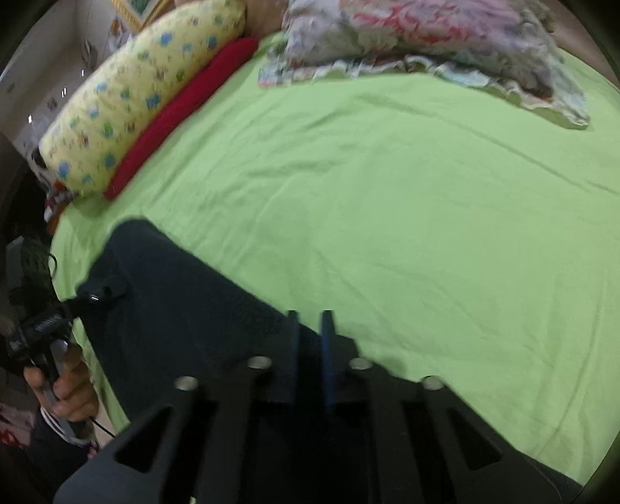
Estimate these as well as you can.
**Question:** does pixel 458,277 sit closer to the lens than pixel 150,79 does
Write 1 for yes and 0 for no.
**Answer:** 1

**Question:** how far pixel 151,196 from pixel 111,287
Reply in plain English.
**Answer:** About 16.7 cm, straight-line.

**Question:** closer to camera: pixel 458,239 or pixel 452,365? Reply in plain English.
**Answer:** That's pixel 452,365.

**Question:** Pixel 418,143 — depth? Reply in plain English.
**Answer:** That's 15.5 cm.

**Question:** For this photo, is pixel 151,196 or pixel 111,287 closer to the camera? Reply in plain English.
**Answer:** Pixel 111,287, by the look of it.

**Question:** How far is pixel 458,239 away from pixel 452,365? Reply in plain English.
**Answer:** My estimate is 7.2 cm.

